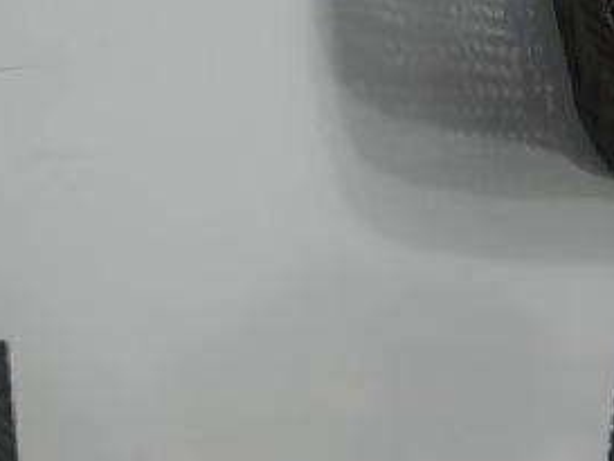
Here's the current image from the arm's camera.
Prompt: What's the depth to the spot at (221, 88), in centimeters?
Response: Along the camera's viewing axis, the spot at (221, 88) is 45.1 cm out.

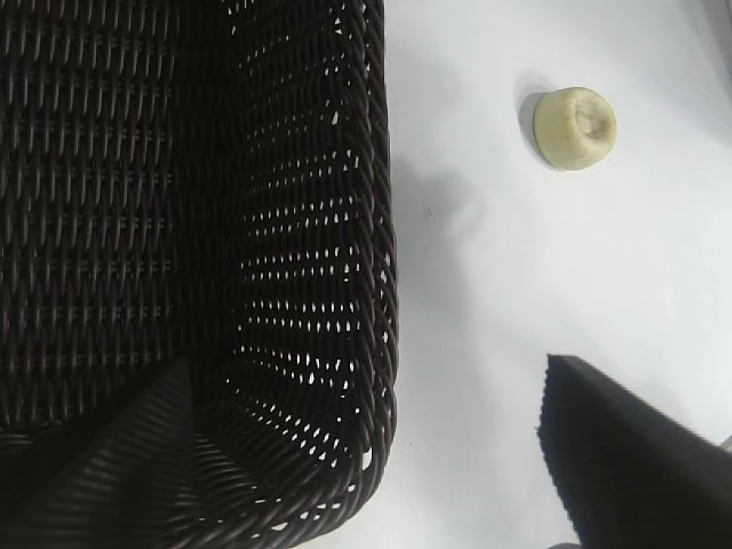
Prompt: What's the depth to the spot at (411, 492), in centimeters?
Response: Along the camera's viewing axis, the spot at (411, 492) is 41.5 cm out.

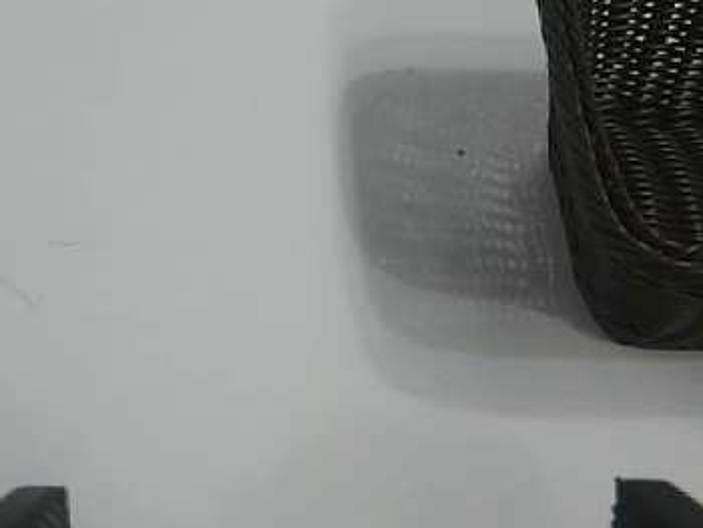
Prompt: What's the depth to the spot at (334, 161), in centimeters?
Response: Along the camera's viewing axis, the spot at (334, 161) is 49.8 cm out.

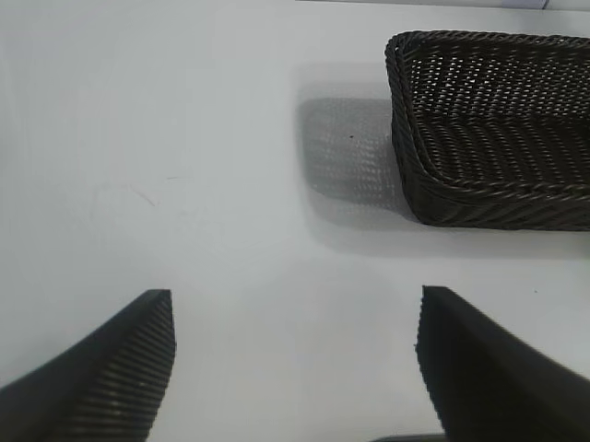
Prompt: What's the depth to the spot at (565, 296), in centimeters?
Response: Along the camera's viewing axis, the spot at (565, 296) is 41.0 cm out.

